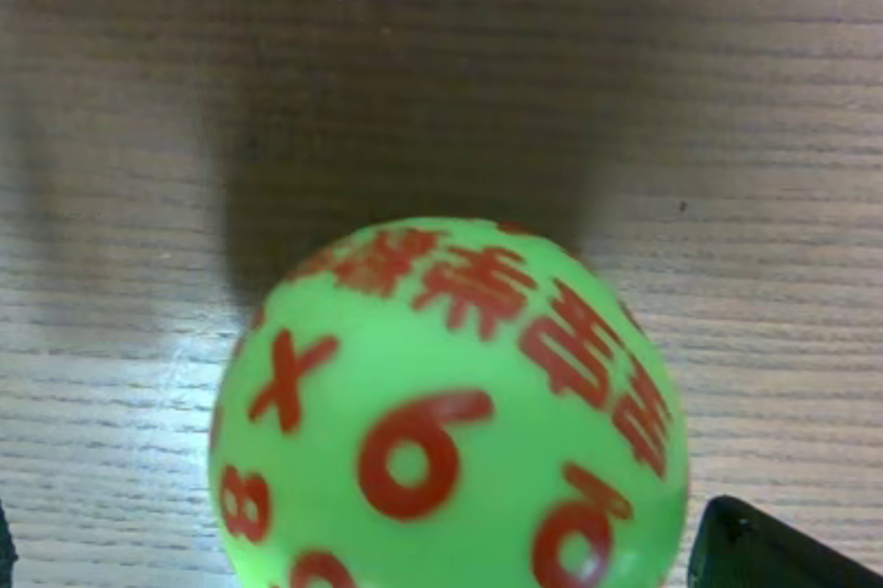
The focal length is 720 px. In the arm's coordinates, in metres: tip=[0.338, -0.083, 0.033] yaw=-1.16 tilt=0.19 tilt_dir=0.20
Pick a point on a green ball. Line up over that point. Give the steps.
Green ball: pixel (449, 442)
Going straight down, the gripper lands at: (332, 535)
Gap right in the image ≈ 0.012 m
Gap up in the image ≈ 0.021 m
Image right, in the arm's axes = (cos(yaw), sin(yaw)) = (cos(-1.16), sin(-1.16)) = (0.399, -0.917)
Image up, in the arm's axes = (-sin(yaw), cos(yaw)) = (0.917, 0.399)
Move = gap right * image right + gap up * image up = 0.012 * (0.399, -0.917) + 0.021 * (0.917, 0.399) = (0.024, -0.003) m
New position = tip + move = (0.338, -0.083) + (0.024, -0.003) = (0.362, -0.086) m
Distance to move = sqrt(0.024^2 + (-0.003)^2) = 0.024 m
Lined up to begin with (within 0.02 m)? 0.024 >= 0.02, so no
